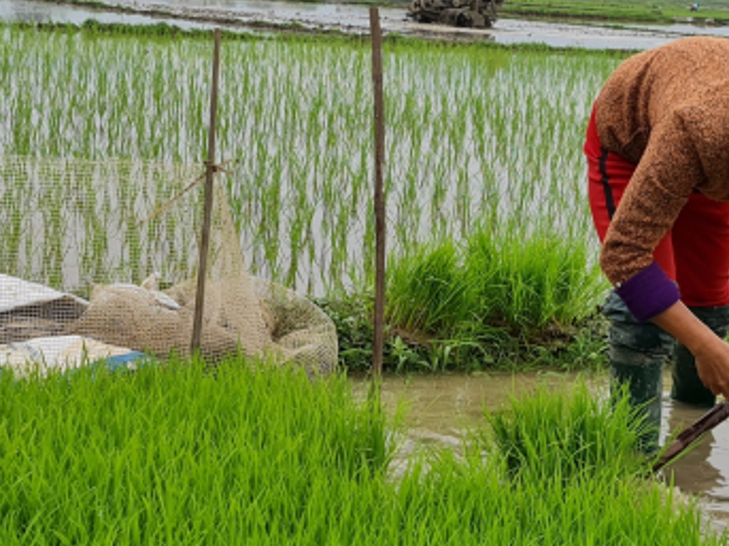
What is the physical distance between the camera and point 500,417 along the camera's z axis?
3.26m

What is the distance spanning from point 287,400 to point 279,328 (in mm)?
1063

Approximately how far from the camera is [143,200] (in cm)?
570

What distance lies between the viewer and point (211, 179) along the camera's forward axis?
3945 mm

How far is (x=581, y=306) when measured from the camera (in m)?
4.57

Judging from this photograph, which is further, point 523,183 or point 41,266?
point 523,183

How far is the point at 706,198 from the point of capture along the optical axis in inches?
121

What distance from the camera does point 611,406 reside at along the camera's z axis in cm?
325

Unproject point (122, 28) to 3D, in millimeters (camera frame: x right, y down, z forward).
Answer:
(-2401, -2442, 13047)

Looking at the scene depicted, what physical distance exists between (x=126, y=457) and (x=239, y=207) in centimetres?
296

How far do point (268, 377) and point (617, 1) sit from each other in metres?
45.6

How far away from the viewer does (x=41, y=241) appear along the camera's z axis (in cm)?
530

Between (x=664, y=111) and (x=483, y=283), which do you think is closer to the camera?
(x=664, y=111)

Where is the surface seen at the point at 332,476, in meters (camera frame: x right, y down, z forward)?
(-0.07, 0.43, 2.74)

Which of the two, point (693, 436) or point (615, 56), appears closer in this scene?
point (693, 436)

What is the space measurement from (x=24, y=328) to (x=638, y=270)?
2.09 m

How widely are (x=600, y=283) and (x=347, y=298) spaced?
3.06ft

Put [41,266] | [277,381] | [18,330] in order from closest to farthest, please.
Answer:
1. [277,381]
2. [18,330]
3. [41,266]

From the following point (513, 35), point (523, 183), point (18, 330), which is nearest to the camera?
point (18, 330)

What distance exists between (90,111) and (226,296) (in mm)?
3794

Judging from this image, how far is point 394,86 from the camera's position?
9.69 metres

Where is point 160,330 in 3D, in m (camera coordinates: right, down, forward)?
(-0.60, 0.17, 3.89)

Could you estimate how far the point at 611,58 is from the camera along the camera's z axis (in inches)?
557
